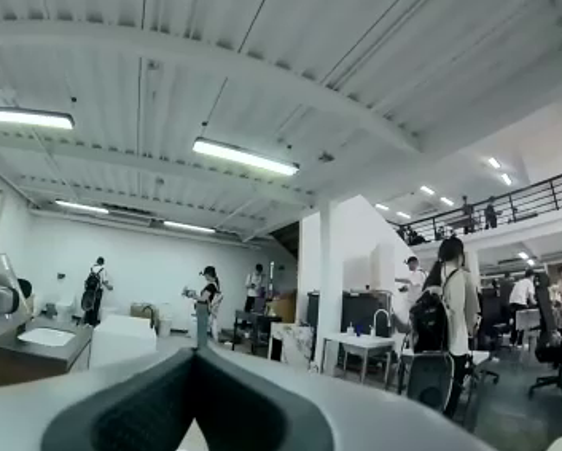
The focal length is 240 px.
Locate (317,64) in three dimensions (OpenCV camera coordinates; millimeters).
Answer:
(367, -1281, 1829)

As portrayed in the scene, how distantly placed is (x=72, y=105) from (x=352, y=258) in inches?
210.66

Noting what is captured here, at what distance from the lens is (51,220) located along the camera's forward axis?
3.49 meters

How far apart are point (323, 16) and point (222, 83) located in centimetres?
99.0

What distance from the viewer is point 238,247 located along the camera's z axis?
5.36 metres

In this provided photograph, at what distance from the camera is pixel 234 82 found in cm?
192.1

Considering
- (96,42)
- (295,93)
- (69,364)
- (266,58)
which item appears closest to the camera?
(69,364)

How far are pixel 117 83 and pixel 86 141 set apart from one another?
1301 millimetres

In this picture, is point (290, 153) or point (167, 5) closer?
point (167, 5)

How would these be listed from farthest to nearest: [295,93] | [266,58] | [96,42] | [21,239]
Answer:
[21,239]
[295,93]
[266,58]
[96,42]

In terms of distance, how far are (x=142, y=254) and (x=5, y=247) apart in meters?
3.04

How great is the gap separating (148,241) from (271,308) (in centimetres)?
285.6

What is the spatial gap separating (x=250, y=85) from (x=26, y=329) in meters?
2.66

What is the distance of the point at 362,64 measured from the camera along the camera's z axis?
6.038 feet

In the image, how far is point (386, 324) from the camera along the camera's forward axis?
9.635 feet

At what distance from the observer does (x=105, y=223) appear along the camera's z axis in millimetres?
4042

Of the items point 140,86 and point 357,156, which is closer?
point 140,86

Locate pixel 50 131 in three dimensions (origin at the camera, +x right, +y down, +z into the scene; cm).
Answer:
(-286.5, -129.7, 203.2)

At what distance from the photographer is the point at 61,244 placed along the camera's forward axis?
3.53 metres

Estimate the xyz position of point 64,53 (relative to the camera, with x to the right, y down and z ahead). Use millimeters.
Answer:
(-1642, -1499, 1188)

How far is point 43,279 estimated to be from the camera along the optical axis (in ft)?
10.56

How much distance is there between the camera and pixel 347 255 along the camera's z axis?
509.5 cm

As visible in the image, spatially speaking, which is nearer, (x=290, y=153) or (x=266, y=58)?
(x=266, y=58)
